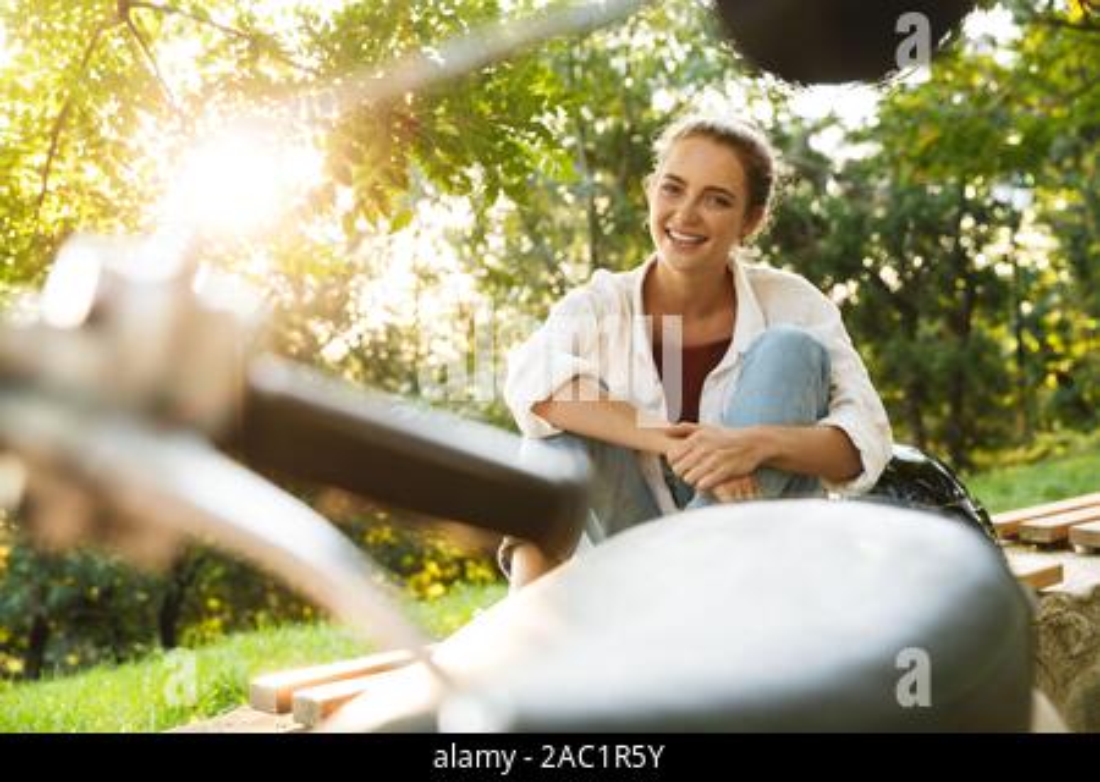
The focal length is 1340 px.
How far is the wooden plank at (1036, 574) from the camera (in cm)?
248.6
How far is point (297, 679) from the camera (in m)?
2.082
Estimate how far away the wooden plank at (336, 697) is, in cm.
189.6
